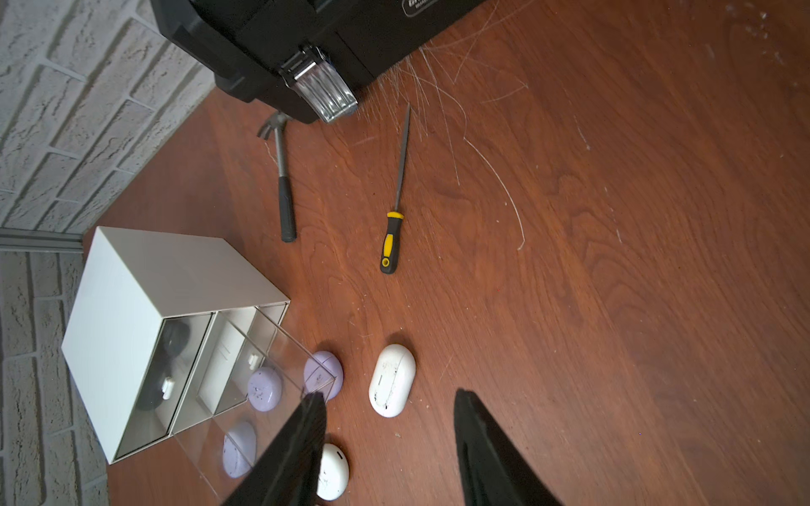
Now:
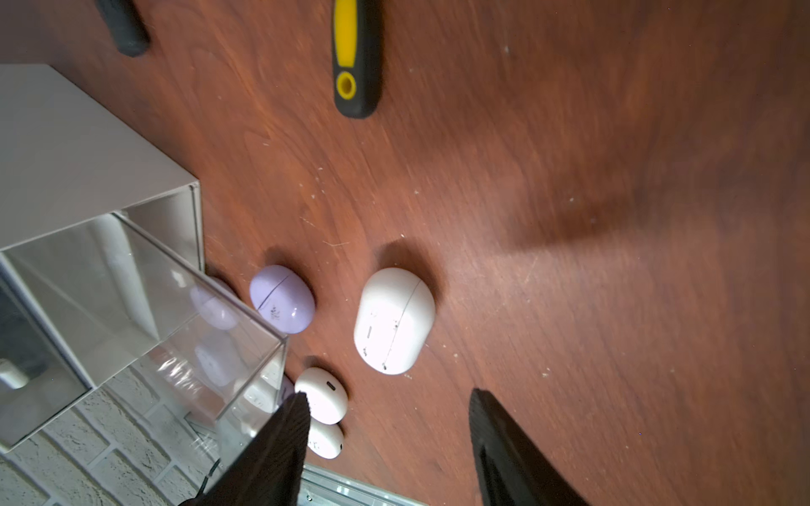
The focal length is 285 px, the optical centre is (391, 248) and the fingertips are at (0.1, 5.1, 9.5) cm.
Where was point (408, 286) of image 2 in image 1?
[402, 351]
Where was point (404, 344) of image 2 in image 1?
[398, 385]
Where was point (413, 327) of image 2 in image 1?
[404, 373]
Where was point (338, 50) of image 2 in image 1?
[384, 251]
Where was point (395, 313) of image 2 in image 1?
[395, 363]
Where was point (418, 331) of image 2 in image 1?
[407, 379]
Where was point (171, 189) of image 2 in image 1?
[277, 302]
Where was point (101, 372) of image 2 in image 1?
[179, 424]
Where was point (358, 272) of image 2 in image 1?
[375, 352]
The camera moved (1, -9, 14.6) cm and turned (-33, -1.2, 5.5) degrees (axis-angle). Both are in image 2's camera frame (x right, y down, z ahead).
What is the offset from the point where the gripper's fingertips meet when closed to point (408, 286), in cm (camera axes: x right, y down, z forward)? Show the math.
Match in image 1: (402, 351)
Lens distortion: small, but non-square pixels can throw off triangulation
Estimated depth ≈ 13.4 cm
Right of the camera = (x − centre x) × depth ÷ focal length = (408 − 391) × 13.4 ÷ 285 = 0.8 cm
Down from the camera = (y − centre y) × depth ÷ focal length = (286 − 248) × 13.4 ÷ 285 = 1.8 cm
Offset = (right, down, depth) − fingertips = (0.8, 1.8, 13.4) − (0.1, 5.1, 9.5) = (0.7, -3.3, 3.9) cm
Between the fingers? no
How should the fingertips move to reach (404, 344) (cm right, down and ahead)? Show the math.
Match in image 1: (398, 385)
Lens distortion: small
Corrected for the turn = (398, 385) rotated by (33, 1.2, -5.5) degrees = (408, 210)
Shift in y = 210 − 344 = -134 px
Pixels from centre = 210 − 248 = -38 px
Depth = (focal length × move down − pixels from centre × move ahead) ÷ shift = (285 × (-9) − (-38) × 14.6) ÷ (-134) = (-2565 − (-554.8)) ÷ (-134) = -2010.2 ÷ (-134) = 15.0 cm
Right of the camera ≈ 0.7 cm
Down from the camera ≈ 4.7 cm
Offset = (right, down, depth) − fingertips = (0.7, 4.7, 15.0) − (0.1, 5.1, 9.5) = (0.6, -0.4, 5.5) cm
Between the fingers? no
